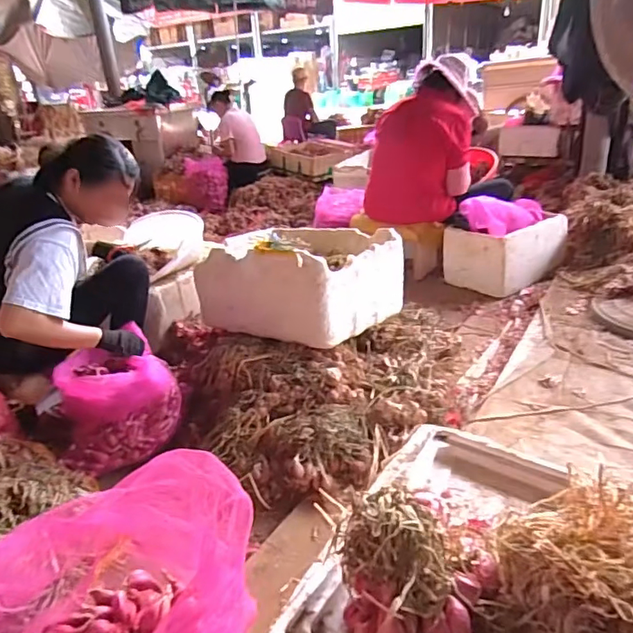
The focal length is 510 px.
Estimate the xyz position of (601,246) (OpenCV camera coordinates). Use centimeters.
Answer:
(123.4, -30.5, 222.0)

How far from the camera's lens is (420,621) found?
17.65 inches

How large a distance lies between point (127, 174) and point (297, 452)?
2.765 ft

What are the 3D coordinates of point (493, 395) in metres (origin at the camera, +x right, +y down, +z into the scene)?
(0.512, 0.228, 1.484)

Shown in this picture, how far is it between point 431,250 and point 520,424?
1.180 m

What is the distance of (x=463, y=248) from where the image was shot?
2180 mm

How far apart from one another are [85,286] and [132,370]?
32.9 cm

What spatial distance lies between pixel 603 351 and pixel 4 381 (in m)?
1.847

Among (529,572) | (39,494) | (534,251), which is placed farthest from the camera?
(534,251)

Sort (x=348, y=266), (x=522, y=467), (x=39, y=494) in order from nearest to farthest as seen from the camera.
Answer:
(x=522, y=467)
(x=39, y=494)
(x=348, y=266)

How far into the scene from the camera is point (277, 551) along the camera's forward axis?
3.503 feet

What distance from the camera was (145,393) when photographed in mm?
1337

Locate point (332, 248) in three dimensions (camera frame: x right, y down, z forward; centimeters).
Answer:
(5.7, -24.0, 179.9)

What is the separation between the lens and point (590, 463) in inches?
47.11

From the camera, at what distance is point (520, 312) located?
1972 mm

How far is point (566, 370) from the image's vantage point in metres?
1.543

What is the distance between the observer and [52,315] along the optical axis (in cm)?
124.7

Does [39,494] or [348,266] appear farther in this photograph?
[348,266]

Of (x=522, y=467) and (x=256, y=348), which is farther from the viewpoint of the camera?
(x=256, y=348)

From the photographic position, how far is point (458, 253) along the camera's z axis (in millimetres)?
2205

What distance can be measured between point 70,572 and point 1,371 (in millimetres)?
792

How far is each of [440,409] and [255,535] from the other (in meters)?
0.592
